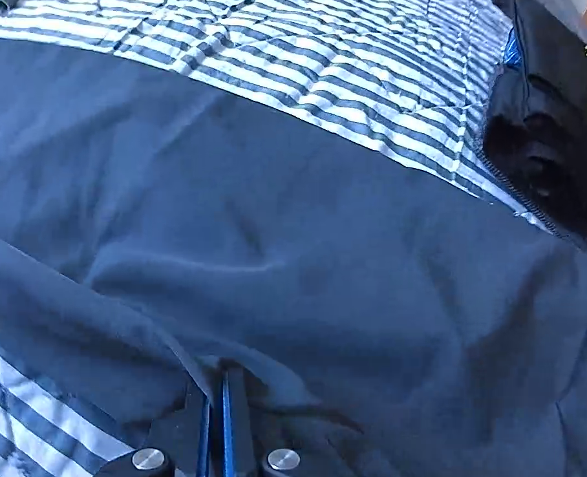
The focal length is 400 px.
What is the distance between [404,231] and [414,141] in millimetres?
90

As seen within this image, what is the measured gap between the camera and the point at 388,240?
218mm

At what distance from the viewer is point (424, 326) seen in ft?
0.636

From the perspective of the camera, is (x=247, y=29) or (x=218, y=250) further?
(x=247, y=29)

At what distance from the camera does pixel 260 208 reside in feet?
0.689

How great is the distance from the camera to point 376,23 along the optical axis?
14.31 inches

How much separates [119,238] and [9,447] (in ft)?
0.395

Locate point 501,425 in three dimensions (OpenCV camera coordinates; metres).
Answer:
(0.121, 0.097, 0.182)

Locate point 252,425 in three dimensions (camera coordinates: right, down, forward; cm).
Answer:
(-0.9, 4.6, 9.1)

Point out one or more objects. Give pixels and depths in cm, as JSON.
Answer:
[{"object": "dark blue pants", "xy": [214, 216], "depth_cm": 20.2}]

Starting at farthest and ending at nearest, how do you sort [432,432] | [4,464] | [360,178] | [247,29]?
[247,29] → [360,178] → [432,432] → [4,464]

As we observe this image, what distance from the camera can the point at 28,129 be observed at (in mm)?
215

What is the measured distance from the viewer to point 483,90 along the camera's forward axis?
33.8cm

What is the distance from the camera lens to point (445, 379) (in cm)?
18.4

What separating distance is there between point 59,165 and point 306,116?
16.4 centimetres

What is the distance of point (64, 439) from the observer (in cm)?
14.0

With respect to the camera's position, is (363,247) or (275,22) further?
(275,22)

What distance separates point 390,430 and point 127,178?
18.9 centimetres
